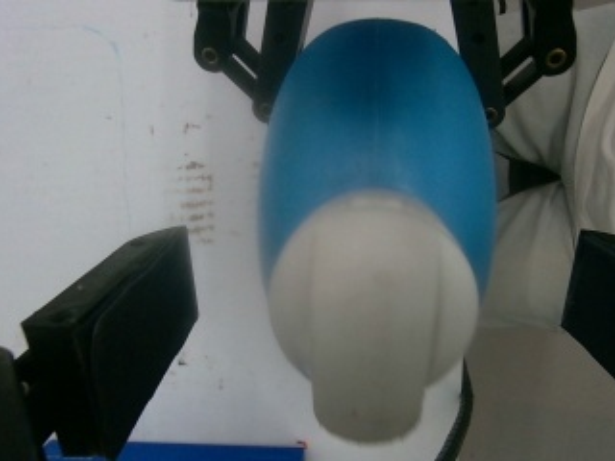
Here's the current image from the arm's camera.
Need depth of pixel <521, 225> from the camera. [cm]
Estimated at 48.6 centimeters.
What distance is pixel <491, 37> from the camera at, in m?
Maybe 0.092 meters.
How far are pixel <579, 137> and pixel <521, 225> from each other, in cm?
Roughly 11.6 centimeters in a straight line.
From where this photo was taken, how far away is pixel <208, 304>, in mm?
Estimated at 383 millimeters.
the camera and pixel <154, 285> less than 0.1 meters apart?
yes
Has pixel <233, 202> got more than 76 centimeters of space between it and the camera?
no
